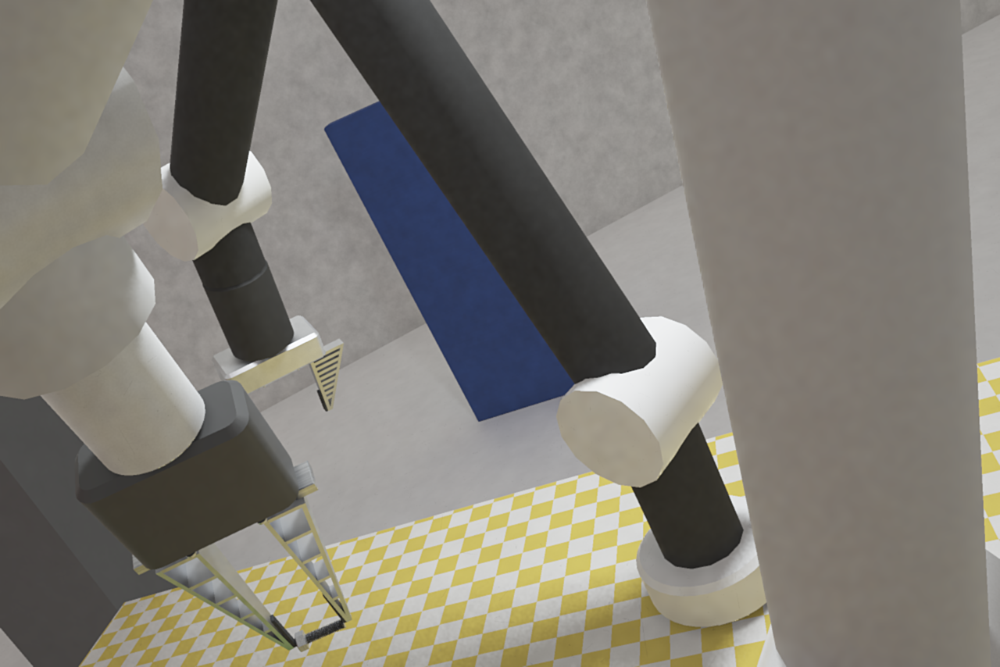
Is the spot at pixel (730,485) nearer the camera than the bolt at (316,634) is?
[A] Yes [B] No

[B] No

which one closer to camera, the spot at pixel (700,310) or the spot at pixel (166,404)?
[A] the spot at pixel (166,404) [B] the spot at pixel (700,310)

[A] the spot at pixel (166,404)

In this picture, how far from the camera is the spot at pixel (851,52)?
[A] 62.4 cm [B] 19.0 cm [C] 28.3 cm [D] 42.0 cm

[B] 19.0 cm

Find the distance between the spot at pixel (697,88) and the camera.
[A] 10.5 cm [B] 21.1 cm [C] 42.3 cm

[B] 21.1 cm

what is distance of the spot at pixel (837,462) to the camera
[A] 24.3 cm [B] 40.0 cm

[A] 24.3 cm

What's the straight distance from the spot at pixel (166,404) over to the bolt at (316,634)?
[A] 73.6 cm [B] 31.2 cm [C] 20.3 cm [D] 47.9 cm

[C] 20.3 cm

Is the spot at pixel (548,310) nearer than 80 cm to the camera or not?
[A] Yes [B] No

[A] Yes

